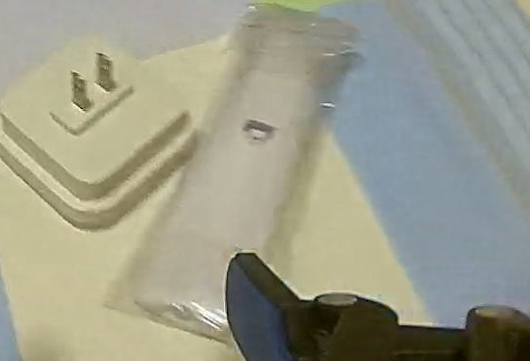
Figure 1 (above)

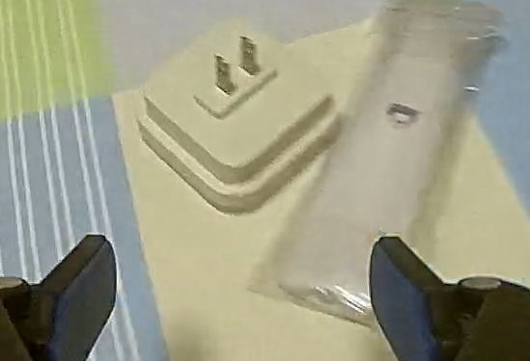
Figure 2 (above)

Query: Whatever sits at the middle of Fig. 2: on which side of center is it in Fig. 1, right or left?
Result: Left.
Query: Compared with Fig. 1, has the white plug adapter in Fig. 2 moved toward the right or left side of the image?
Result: Right.
